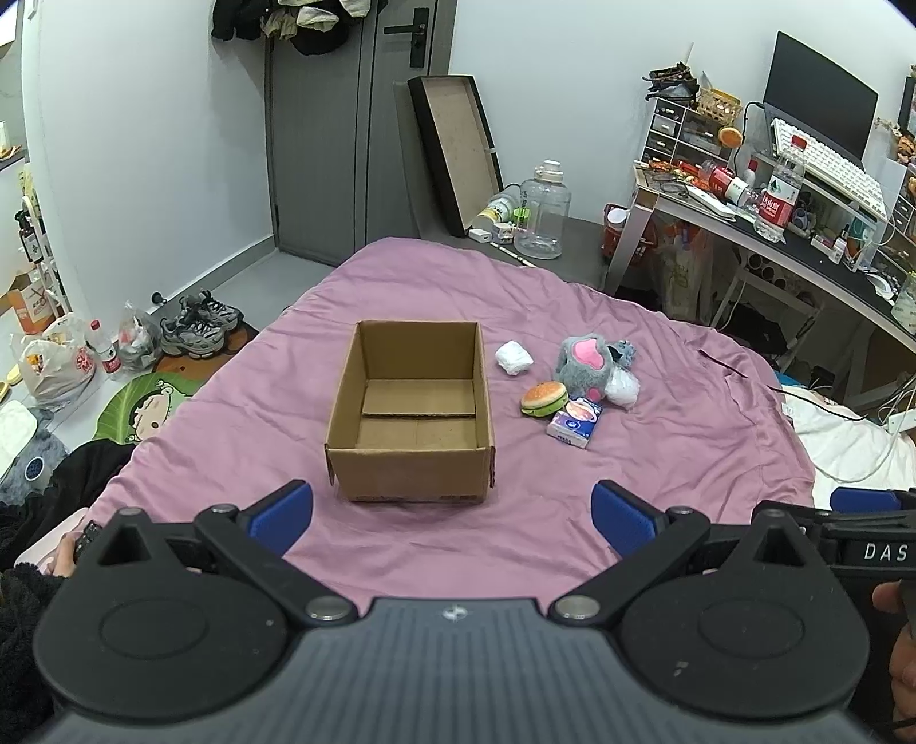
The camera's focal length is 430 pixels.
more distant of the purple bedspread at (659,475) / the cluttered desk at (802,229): the cluttered desk
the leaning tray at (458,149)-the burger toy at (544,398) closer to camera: the burger toy
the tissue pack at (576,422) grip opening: 5 cm
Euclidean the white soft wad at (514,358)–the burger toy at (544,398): 9 cm
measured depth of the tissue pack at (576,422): 50 cm
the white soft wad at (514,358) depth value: 58 cm
